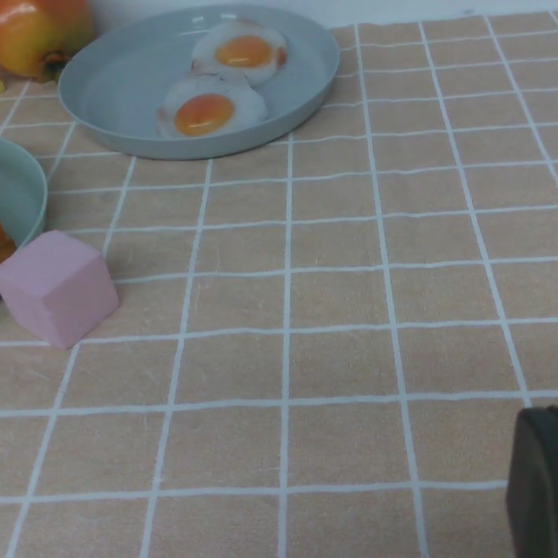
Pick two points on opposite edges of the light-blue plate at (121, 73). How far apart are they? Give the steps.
True size ≈ 18.5 cm
Edge pixels: (67, 109), (339, 55)
Apparent size = sqrt((339 - 67)^2 + (109 - 55)^2) = 277 px
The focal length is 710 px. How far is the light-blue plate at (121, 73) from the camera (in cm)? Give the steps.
Distance from the camera = focal length * true size / apparent size = 710 * 18.5 / 277 = 47.4 cm
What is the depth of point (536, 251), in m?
0.34
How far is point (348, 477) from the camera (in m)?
0.26
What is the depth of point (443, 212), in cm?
37.0
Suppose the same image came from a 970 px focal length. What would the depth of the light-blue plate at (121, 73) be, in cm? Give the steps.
Distance from the camera = focal length * true size / apparent size = 970 * 18.5 / 277 = 64.8 cm
